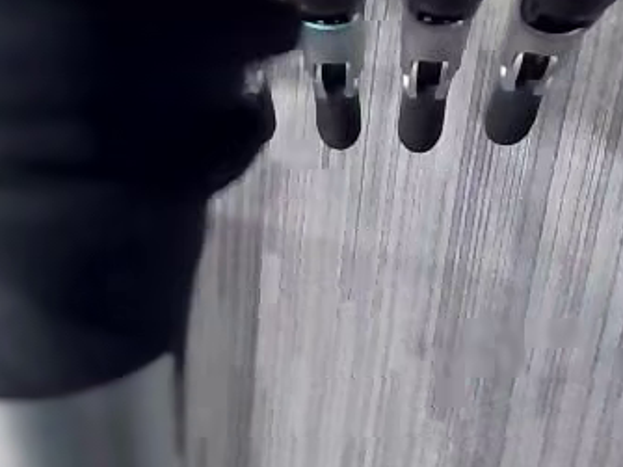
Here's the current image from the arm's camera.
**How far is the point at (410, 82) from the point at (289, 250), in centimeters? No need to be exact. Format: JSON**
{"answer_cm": 61}

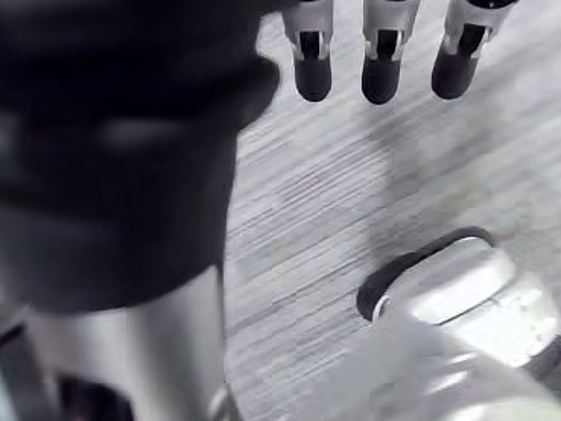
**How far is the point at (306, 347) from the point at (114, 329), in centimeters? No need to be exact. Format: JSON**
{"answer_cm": 60}

